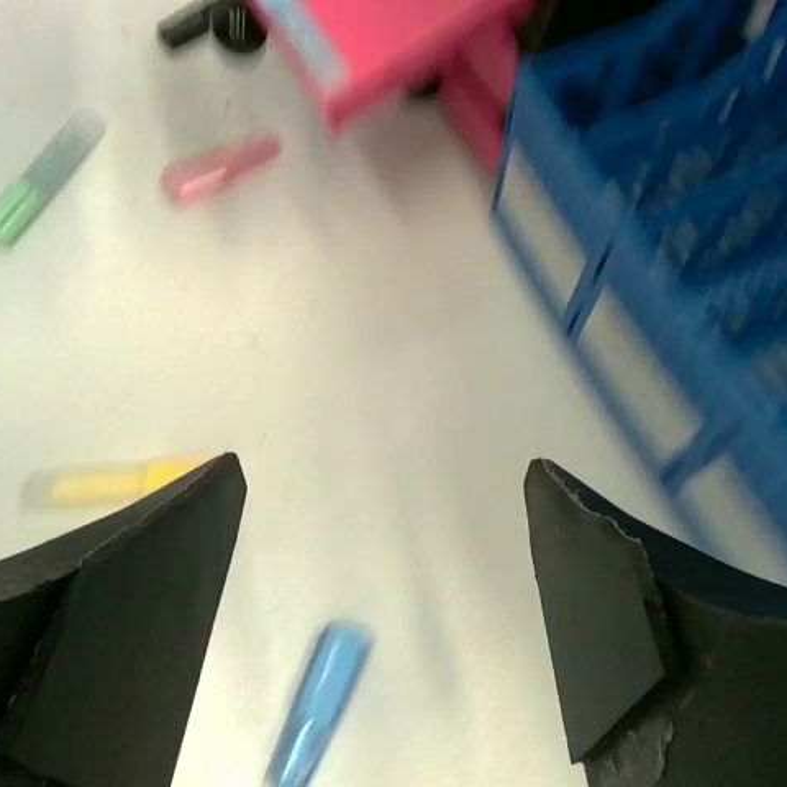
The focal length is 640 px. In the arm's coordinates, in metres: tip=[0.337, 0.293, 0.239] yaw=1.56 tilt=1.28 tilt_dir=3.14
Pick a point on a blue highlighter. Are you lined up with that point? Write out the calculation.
Blue highlighter: pixel (318, 702)
Going straight down, the gripper lands at: (403, 584)
Offset right in the image ≈ -0.041 m
Offset up in the image ≈ -0.059 m
Image right, in the arm's axes = (cos(yaw), sin(yaw)) = (cos(1.56), sin(1.56)) = (0.011, 1.000)
Image up, in the arm's axes = (-sin(yaw), cos(yaw)) = (-1.000, 0.011)
Move = offset right × image right + offset up × image up = -0.041 × (0.011, 1.000) + (-0.059) × (-1.000, 0.011) = (0.059, -0.042) m
New position = tip + move = (0.337, 0.293) + (0.059, -0.042) = (0.396, 0.251) m
Distance to move = √(0.059² + (-0.042)²) = 0.072 m
Lined up (within 0.02 m)? 0.072 ≥ 0.02, so no
